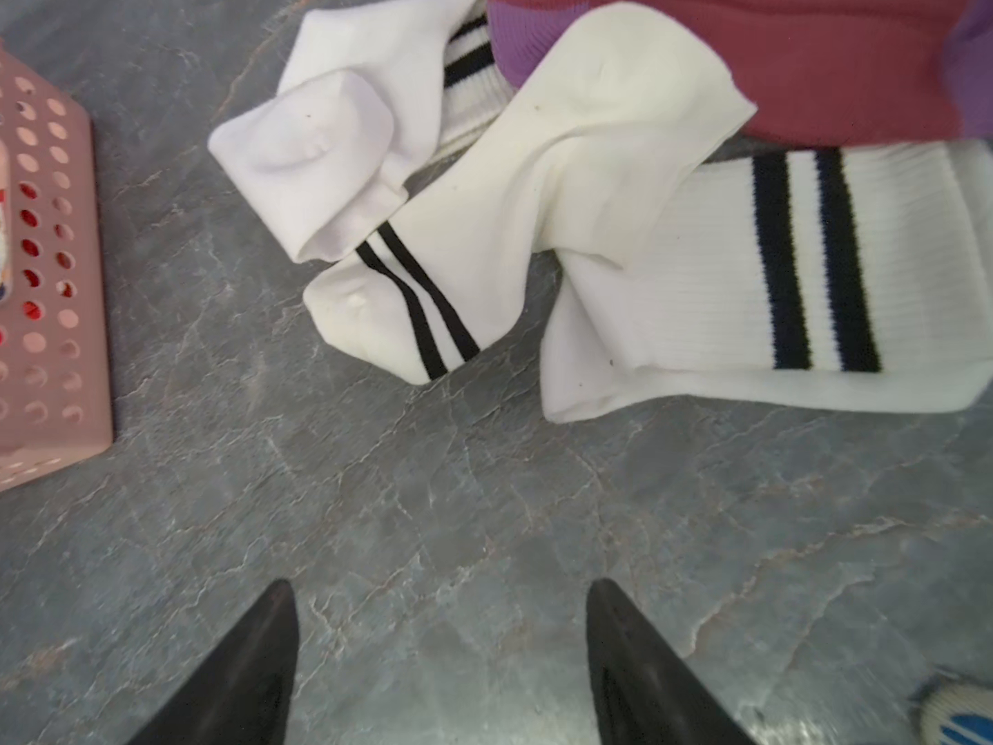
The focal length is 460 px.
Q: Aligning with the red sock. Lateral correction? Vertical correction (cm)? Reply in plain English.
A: In its own frame, the gripper should go toward the red sock by 14.5 cm to the right and 10.2 cm up.
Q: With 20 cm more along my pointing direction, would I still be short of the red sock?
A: No.
